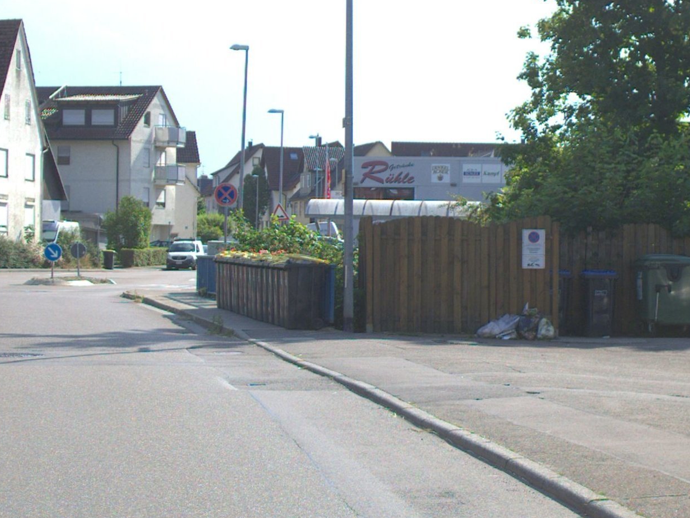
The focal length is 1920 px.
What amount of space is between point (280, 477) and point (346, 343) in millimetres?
14039

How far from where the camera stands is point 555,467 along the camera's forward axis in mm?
12791

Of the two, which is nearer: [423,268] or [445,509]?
[445,509]

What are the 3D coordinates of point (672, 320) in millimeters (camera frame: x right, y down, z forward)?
(5241, 973, 30722)

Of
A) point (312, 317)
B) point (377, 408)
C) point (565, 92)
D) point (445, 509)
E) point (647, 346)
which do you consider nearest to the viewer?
point (445, 509)

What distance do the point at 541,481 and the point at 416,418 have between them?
4.53m

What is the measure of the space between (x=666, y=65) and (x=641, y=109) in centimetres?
264

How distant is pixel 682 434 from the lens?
14.4 metres

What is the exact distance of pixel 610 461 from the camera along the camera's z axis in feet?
42.3

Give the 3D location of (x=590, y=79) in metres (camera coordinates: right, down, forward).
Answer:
(5.25, -3.82, 41.11)

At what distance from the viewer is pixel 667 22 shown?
4004cm

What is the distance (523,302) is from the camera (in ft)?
97.5

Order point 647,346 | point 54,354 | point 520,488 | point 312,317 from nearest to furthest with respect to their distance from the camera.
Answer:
point 520,488
point 54,354
point 647,346
point 312,317

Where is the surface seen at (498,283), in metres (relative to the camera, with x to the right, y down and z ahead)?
(2.39, 0.37, 29.70)

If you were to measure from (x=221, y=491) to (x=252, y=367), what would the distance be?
11.1 metres

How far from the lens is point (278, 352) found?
25.5 meters

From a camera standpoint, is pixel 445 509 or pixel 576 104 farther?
pixel 576 104

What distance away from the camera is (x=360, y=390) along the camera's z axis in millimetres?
19405

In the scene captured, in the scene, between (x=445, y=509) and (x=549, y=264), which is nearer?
(x=445, y=509)

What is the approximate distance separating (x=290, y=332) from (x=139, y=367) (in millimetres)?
6241

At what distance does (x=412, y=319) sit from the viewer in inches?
1168

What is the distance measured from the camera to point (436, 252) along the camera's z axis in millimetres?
29641

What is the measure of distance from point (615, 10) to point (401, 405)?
24.7m
